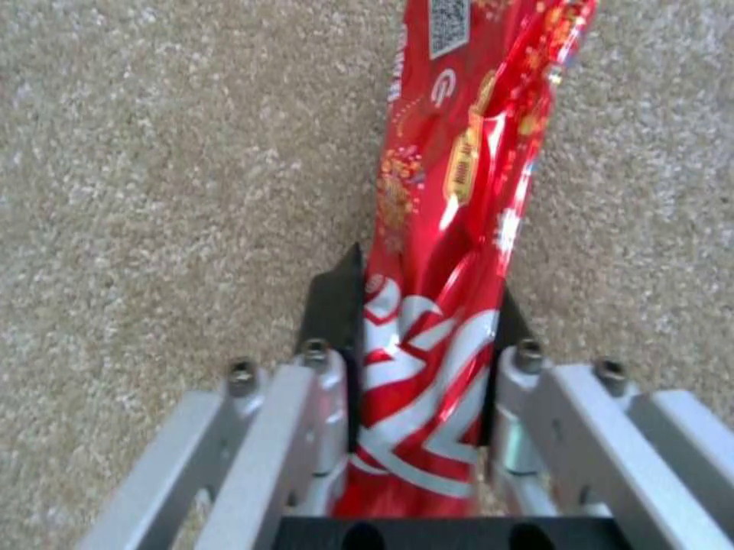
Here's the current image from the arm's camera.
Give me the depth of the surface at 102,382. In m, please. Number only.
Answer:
0.132
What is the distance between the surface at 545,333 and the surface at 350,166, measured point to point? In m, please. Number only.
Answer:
0.083
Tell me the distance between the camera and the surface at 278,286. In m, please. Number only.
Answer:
0.133
